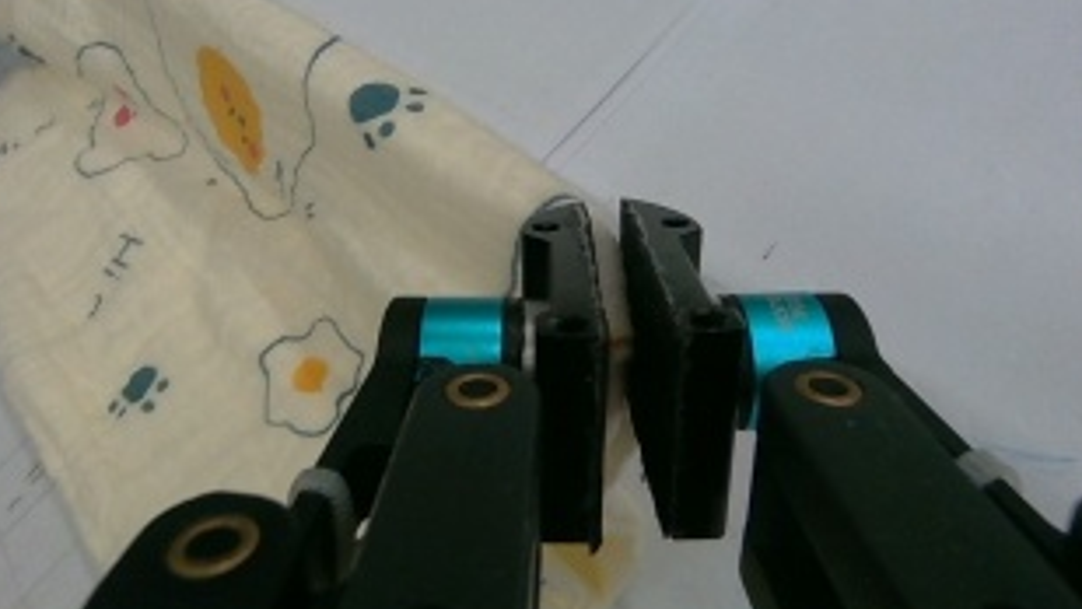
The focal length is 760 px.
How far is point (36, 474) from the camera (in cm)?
19.2
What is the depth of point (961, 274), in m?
0.143
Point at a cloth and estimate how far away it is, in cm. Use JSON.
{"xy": [208, 180], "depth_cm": 22.4}
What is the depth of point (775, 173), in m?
0.167
